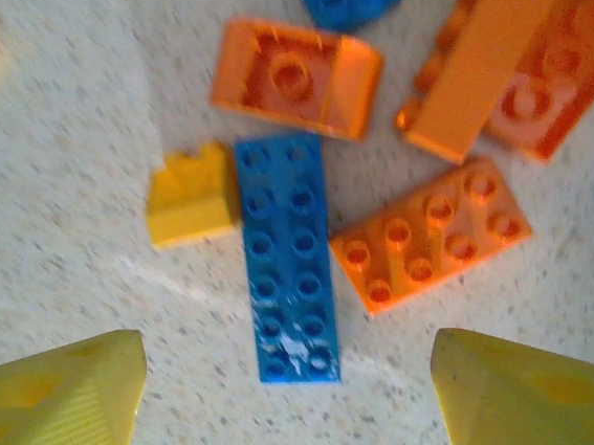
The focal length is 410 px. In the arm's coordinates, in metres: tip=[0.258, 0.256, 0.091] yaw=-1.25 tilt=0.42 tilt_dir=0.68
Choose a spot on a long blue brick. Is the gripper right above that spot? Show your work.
Long blue brick: at (288, 257)
Going straight down, the gripper lands at: (310, 283)
Gap right in the picture ≈ -0.009 m
Gap up in the picture ≈ 0.009 m
Picture right, in the arm's axes = (cos(yaw), sin(yaw)) = (cos(-1.25), sin(-1.25)) = (0.315, -0.949)
Picture up, in the arm's axes = (-sin(yaw), cos(yaw)) = (0.949, 0.315)
Move = gap right × picture right + gap up × picture up = -0.009 × (0.315, -0.949) + 0.009 × (0.949, 0.315) = (0.006, 0.011) m
Target = tip + move = (0.258, 0.256) + (0.006, 0.011) = (0.264, 0.267) m
Length of the move = √(0.006² + 0.011²) = 0.013 m
Lined up (within 0.02 m)? 0.013 < 0.02, so yes
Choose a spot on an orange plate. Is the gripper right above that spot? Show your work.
Orange plate: at (432, 234)
Going straight down, the gripper lands at: (310, 283)
Gap right in the picture ≈ 0.043 m
Gap up in the picture ≈ 0.017 m
Picture right, in the arm's axes = (cos(yaw), sin(yaw)) = (cos(-1.25), sin(-1.25)) = (0.315, -0.949)
Picture up, in the arm's axes = (-sin(yaw), cos(yaw)) = (0.949, 0.315)
Move = gap right × picture right + gap up × picture up = 0.043 × (0.315, -0.949) + 0.017 × (0.949, 0.315) = (0.030, -0.035) m
Target = tip + move = (0.258, 0.256) + (0.030, -0.035) = (0.288, 0.221) m
Length of the move = √(0.030² + (-0.035)²) = 0.046 m
Lined up (within 0.02 m)? 0.046 ≥ 0.02, so no
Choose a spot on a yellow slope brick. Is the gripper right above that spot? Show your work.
Yellow slope brick: at (191, 196)
Going straight down, the gripper lands at: (310, 283)
Gap right in the picture ≈ -0.041 m
Gap up in the picture ≈ 0.032 m
Picture right, in the arm's axes = (cos(yaw), sin(yaw)) = (cos(-1.25), sin(-1.25)) = (0.315, -0.949)
Picture up, in the arm's axes = (-sin(yaw), cos(yaw)) = (0.949, 0.315)
Move = gap right × picture right + gap up × picture up = -0.041 × (0.315, -0.949) + 0.032 × (0.949, 0.315) = (0.017, 0.049) m
Target = tip + move = (0.258, 0.256) + (0.017, 0.049) = (0.275, 0.305) m
Length of the move = √(0.017² + 0.049²) = 0.052 m
Lined up (within 0.02 m)? 0.052 ≥ 0.02, so no
